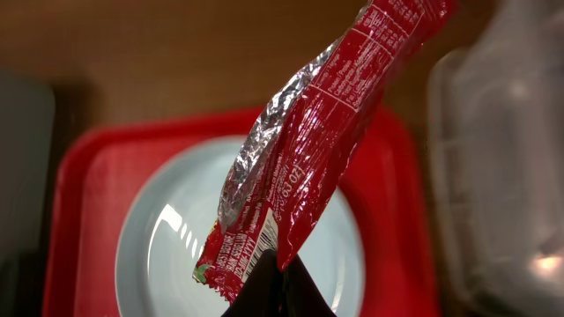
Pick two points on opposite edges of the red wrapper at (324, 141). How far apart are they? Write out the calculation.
True size ≈ 2.1 cm
Edge pixels: (285, 116), (349, 157)
Size in pixels = √((349 - 285)² + (157 - 116)²) = 76 px
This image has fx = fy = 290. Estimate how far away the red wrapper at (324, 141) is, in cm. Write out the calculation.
Depth = focal length · true size / size in pixels = 290 · 2.1 / 76 = 8.0 cm
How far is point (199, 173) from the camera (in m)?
0.228
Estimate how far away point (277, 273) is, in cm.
7.7
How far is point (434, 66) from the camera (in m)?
0.226
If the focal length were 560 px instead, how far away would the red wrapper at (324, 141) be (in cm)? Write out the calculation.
Depth = focal length · true size / size in pixels = 560 · 2.1 / 76 = 15.5 cm
